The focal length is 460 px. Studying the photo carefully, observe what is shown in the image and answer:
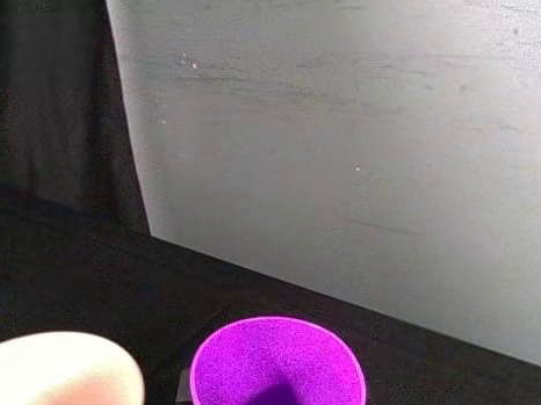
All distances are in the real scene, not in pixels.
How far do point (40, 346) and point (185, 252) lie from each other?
0.909 feet

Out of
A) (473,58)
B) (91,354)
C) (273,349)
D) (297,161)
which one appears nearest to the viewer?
(273,349)

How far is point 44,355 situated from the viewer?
0.295 metres

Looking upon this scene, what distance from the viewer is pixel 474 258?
70.1cm

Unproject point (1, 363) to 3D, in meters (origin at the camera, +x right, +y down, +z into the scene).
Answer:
(-0.177, 0.107, 0.285)

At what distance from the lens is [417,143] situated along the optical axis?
686mm

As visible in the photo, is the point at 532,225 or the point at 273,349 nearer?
the point at 273,349

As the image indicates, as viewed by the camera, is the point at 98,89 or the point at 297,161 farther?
the point at 98,89

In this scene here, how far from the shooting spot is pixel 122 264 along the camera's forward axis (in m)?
0.538

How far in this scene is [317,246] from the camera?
0.837 m

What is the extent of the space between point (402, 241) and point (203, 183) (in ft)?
1.315

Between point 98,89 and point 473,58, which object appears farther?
point 98,89

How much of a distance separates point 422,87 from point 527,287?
325 mm

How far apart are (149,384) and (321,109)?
1.687 feet

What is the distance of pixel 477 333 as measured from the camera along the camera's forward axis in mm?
738

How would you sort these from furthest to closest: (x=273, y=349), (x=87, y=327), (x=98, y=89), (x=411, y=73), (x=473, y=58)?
(x=98, y=89)
(x=411, y=73)
(x=473, y=58)
(x=87, y=327)
(x=273, y=349)

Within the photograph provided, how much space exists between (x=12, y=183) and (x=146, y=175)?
0.271 m

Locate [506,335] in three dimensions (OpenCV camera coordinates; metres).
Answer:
(0.362, 0.206, 0.716)

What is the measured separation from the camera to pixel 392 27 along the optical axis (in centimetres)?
65.1

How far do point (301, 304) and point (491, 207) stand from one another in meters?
0.358

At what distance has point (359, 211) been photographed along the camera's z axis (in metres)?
0.771

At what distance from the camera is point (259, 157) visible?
0.834 m

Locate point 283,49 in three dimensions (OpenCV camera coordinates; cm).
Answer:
(2.0, -24.5, 74.1)
